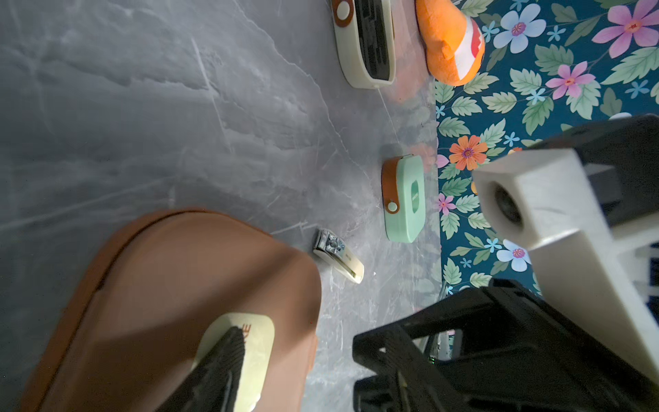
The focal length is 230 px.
The z-distance from the camera to the spot at column 411, row 49 is 359 mm.
The spot at column 283, row 125 appears at a camera distance of 144 mm.
The depth of the spot at column 287, row 365 is 115 mm.
Relative to the camera, the spot at column 513, row 270 sits at a depth of 596 mm.
In terms of distance to the camera, between the spot at column 73, row 205 and the spot at column 294, row 177 the larger belongs to the spot at column 294, row 177.
The distance from the camera to the spot at column 336, row 83 is 192 mm.
Straight-line distance, the spot at column 294, row 177 to the spot at column 411, row 49: 338 mm.
